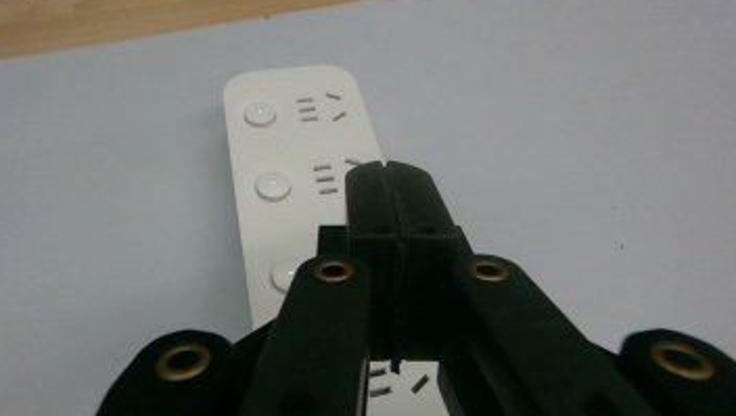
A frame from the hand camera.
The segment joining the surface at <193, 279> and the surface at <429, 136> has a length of 6.0 inches.
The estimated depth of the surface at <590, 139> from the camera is 11.0 inches.
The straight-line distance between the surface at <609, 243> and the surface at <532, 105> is 4.0 inches.
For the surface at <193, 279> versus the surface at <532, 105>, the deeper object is the surface at <532, 105>.
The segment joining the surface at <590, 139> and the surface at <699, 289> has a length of 4.0 inches.
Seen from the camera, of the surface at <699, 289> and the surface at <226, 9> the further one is the surface at <226, 9>.
